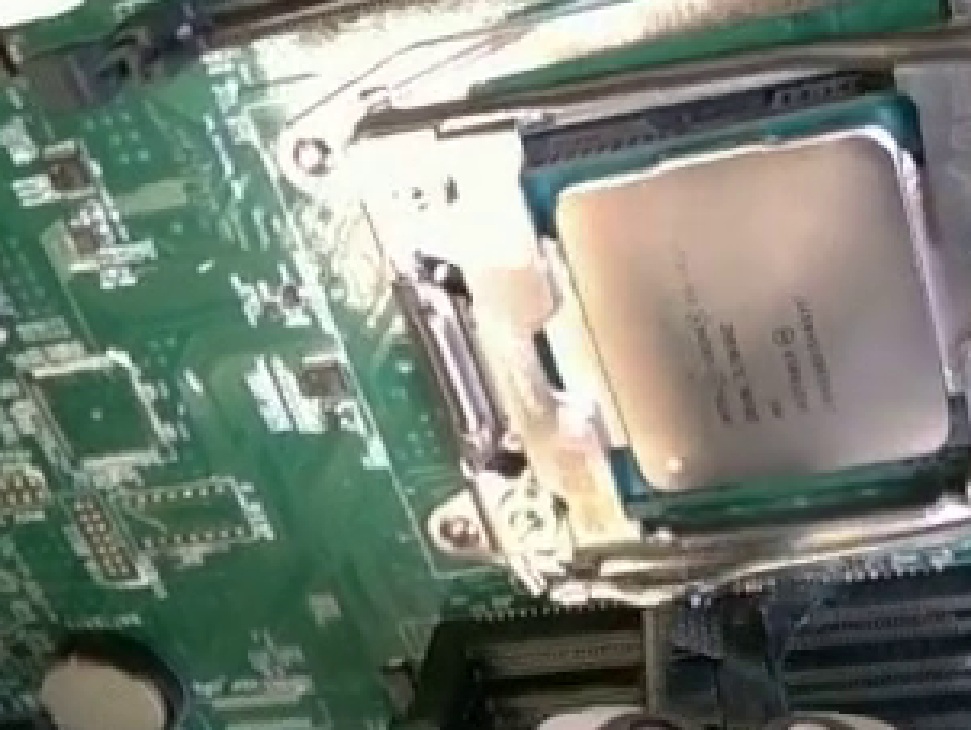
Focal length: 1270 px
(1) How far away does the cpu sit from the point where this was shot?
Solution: 14.2 centimetres
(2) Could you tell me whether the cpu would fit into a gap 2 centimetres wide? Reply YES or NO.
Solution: NO
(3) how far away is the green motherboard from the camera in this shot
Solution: 17.2 centimetres
